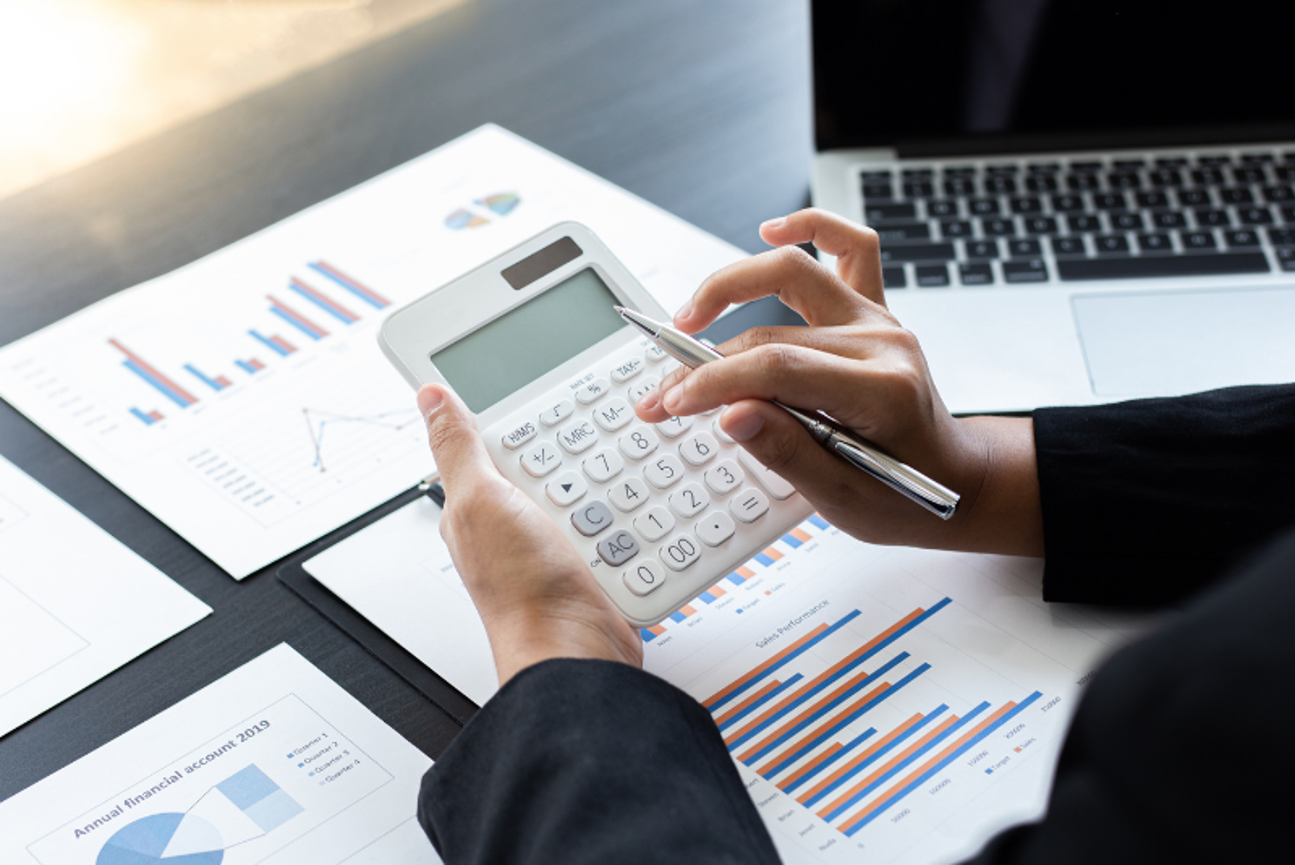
Query: Estimate the distance from the camera to the laptop key at pixel (1161, 266). In centimeters, please.
Result: About 72.8 cm
Query: So how far away from us is pixel (38, 235) in this picture, in centimeters?
Result: About 81.8 cm
Query: Depth to the silver pen at pixel (813, 423), please. In centimeters, please.
Result: About 56.8 cm
Query: Calculate the distance from the white calculator at pixel (590, 420) to the silver pen at pixel (813, 423). In centimeters, please.
Result: About 8.8 cm
Query: The white calculator at pixel (590, 420) or pixel (827, 177), which one's closer?
Result: The white calculator at pixel (590, 420)
